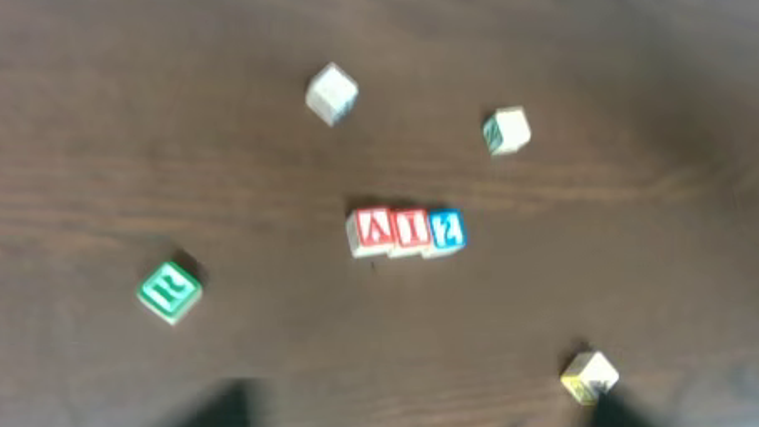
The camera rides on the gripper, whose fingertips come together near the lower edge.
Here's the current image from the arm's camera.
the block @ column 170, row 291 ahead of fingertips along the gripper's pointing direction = 22.8 cm
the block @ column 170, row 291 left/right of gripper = Left
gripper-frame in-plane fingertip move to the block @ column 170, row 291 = Left: 16.2 cm, down: 13.0 cm
